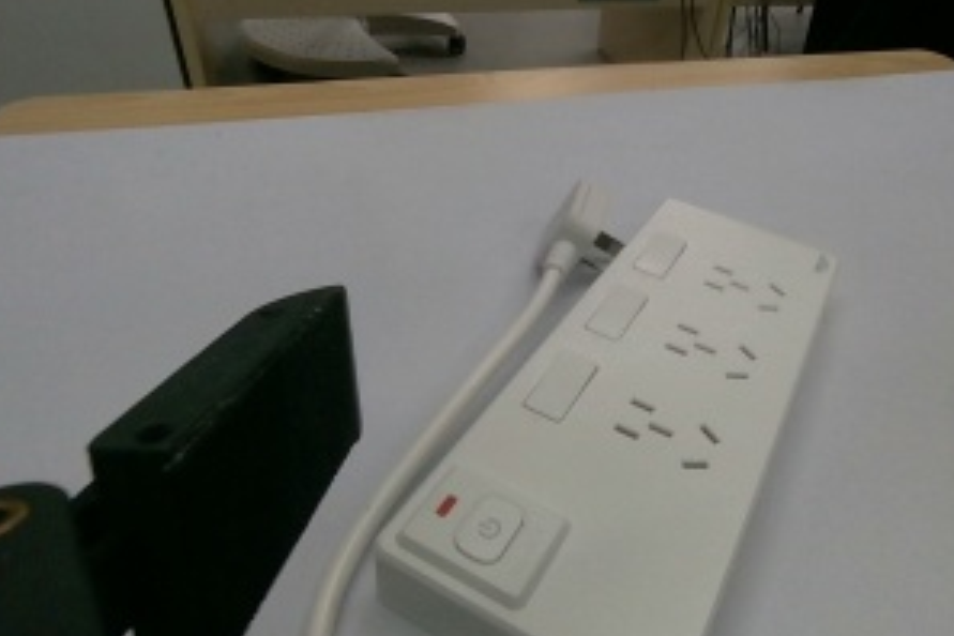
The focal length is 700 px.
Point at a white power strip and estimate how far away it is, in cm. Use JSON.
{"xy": [557, 544], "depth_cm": 18.3}
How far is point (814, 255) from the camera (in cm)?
30.6
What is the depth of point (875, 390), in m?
0.277
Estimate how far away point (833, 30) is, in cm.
131.6
